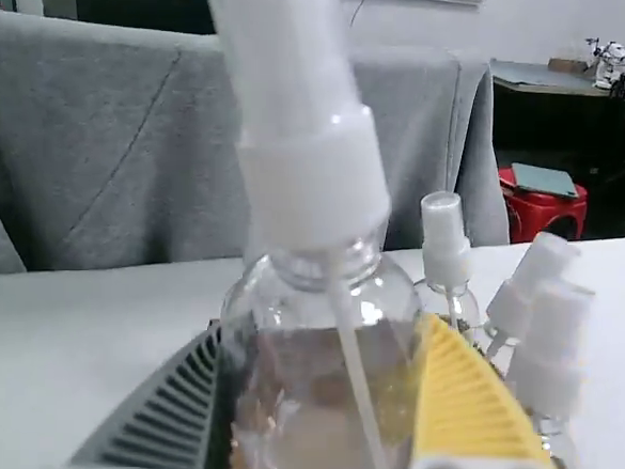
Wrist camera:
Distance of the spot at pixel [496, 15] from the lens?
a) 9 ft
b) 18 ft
a
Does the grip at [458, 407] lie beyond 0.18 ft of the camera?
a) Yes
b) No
a
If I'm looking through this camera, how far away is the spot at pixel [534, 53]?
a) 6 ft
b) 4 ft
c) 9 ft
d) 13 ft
c
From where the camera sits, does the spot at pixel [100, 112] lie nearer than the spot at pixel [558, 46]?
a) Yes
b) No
a
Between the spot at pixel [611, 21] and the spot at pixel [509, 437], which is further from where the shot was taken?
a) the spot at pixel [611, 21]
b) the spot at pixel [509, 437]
a
